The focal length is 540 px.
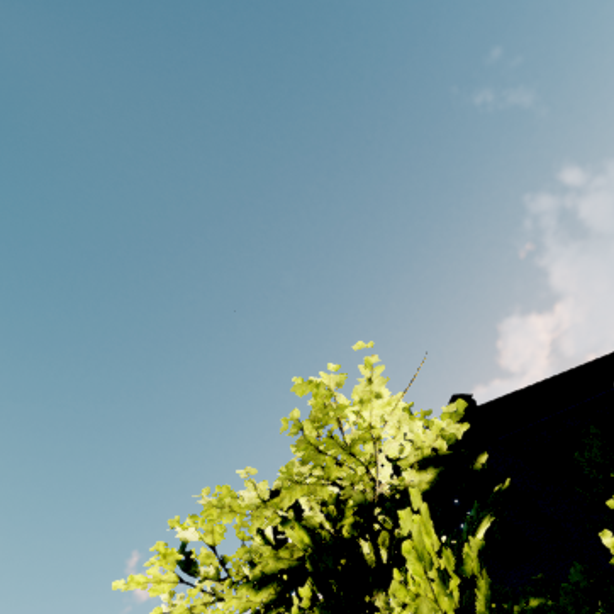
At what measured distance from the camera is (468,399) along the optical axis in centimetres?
1358

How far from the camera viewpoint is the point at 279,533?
11362 millimetres

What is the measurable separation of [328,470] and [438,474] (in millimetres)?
1104

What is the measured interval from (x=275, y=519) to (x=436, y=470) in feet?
5.38

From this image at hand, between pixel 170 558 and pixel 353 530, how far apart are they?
2444mm

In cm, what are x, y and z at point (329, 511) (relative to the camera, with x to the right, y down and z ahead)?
(24, 212, 527)

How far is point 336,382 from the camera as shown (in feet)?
15.8

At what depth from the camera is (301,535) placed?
4.84 meters

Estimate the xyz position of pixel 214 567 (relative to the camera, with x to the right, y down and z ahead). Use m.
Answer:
(-1.15, 3.29, 6.41)

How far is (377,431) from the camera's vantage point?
4946mm

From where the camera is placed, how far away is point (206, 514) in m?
4.90

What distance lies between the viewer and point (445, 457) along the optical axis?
5.08 m

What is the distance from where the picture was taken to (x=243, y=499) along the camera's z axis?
491cm

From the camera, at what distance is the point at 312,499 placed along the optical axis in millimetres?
4994

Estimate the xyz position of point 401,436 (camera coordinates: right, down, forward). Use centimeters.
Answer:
(90, 127, 498)
